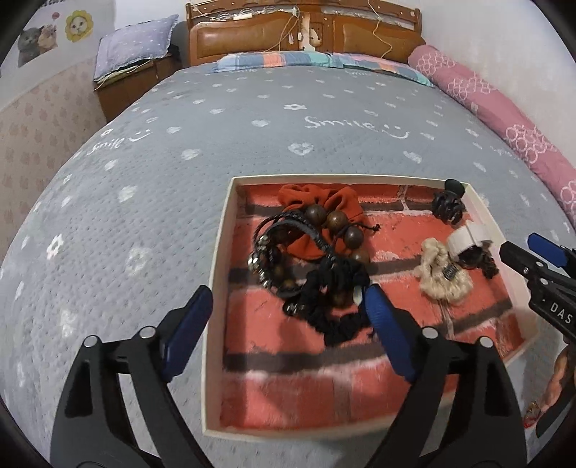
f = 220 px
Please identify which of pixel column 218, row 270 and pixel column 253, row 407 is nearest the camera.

pixel column 253, row 407

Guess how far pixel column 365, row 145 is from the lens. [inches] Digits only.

14

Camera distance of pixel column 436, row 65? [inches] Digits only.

34

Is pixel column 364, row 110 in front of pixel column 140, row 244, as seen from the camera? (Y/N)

N

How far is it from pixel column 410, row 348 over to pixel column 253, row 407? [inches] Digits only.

5

